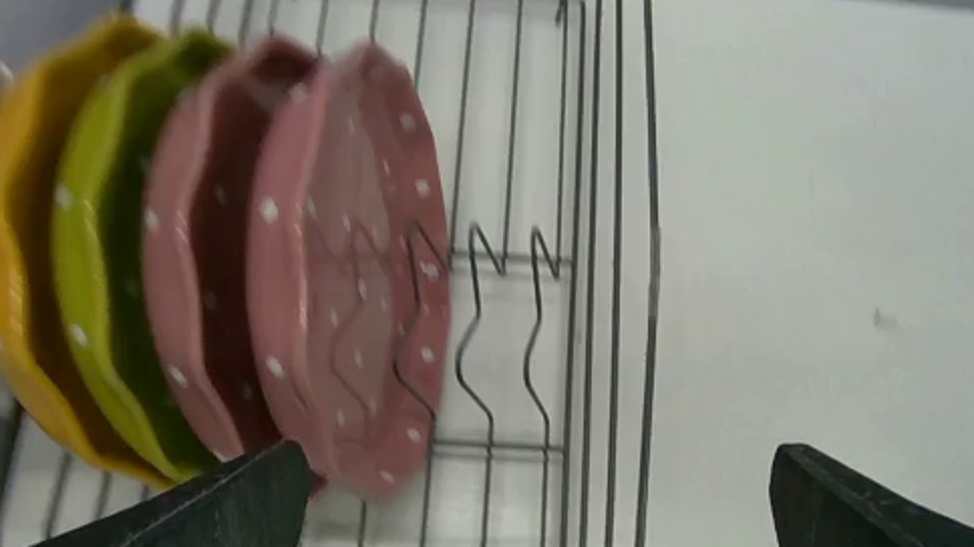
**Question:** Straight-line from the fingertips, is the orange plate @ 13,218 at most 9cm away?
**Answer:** no

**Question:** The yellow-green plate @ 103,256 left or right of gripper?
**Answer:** left

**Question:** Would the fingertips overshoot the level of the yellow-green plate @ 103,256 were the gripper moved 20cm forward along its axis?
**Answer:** yes

